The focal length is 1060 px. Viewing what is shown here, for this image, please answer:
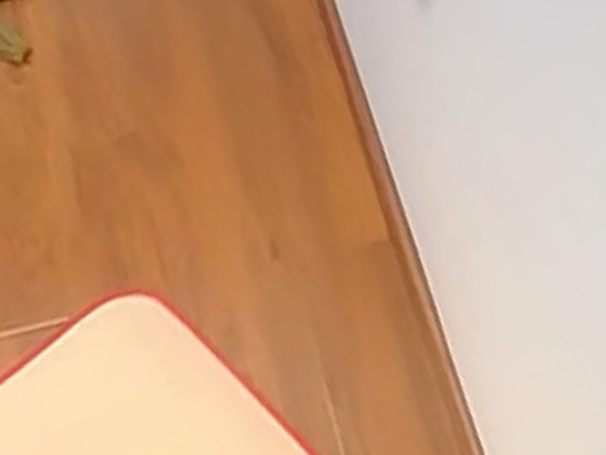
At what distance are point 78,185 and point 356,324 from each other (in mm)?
422

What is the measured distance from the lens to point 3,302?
1.408m

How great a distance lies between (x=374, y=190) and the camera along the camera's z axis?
1.462 m

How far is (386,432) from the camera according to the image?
1367mm

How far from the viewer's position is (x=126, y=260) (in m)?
1.438

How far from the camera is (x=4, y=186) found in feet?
4.773

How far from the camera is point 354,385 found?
139.0 cm

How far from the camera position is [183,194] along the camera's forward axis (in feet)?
4.808

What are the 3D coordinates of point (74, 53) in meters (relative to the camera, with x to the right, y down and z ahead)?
(-0.325, -0.247, 1.517)

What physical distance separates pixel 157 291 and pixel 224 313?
0.092 m

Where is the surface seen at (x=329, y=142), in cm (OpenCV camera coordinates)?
(3.7, -11.9, 148.5)

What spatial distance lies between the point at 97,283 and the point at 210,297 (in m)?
0.150

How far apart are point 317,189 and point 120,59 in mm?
340

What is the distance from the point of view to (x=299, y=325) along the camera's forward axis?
1417mm

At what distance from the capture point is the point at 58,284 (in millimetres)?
1423

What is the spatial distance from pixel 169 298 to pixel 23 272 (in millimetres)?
194

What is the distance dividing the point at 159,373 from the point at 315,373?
0.201 meters

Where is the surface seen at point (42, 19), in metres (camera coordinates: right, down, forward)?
(-0.369, -0.295, 1.515)
